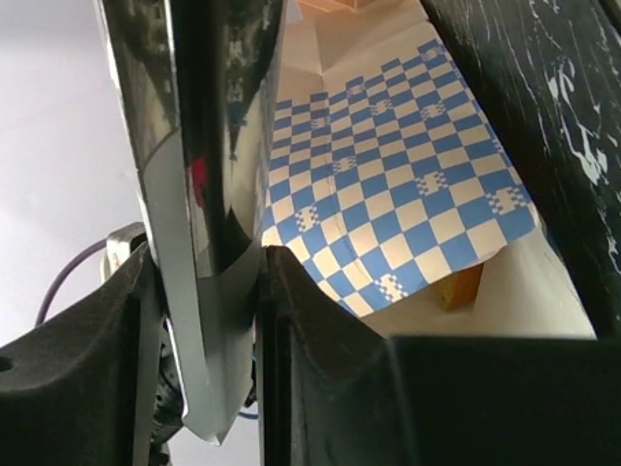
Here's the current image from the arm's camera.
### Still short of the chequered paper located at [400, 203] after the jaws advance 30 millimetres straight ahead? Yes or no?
yes

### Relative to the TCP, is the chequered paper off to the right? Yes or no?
yes

